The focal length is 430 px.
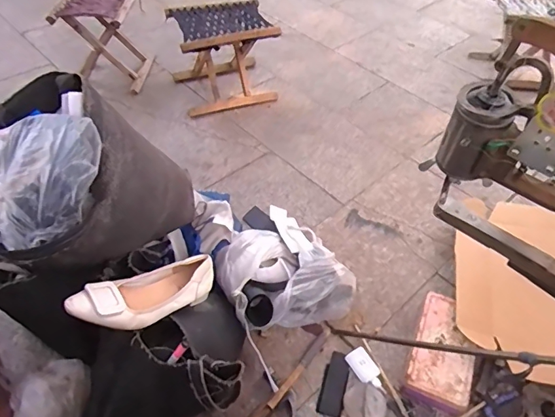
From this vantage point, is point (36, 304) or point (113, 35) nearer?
point (36, 304)

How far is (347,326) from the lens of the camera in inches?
36.89

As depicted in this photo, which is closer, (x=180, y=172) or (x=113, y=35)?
(x=180, y=172)

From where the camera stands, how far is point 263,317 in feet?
2.813

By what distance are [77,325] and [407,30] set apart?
62.75 inches

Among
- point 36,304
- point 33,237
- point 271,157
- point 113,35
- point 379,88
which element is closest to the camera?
point 33,237

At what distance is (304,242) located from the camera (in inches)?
37.70

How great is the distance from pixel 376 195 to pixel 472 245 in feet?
0.901

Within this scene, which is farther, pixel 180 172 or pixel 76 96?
pixel 180 172

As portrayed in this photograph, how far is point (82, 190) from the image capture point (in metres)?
0.635

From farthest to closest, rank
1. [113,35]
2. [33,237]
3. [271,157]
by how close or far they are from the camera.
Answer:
[113,35] > [271,157] > [33,237]

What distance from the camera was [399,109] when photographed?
143.1 centimetres

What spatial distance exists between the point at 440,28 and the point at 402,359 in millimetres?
1385

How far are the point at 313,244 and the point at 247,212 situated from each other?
28.5 centimetres

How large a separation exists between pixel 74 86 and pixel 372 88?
102.9 cm

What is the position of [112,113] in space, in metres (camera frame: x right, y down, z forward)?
(-0.294, -0.170, 0.776)

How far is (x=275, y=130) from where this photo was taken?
138.2cm

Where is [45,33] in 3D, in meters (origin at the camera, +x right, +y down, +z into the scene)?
(-1.210, -0.914, 2.273)

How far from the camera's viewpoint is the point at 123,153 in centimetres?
73.3

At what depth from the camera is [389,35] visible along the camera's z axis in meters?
1.736

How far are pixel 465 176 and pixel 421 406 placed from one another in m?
0.529

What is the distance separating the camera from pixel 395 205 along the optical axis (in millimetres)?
1174

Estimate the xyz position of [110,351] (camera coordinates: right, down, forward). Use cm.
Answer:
(-30.5, 26.1, 79.9)
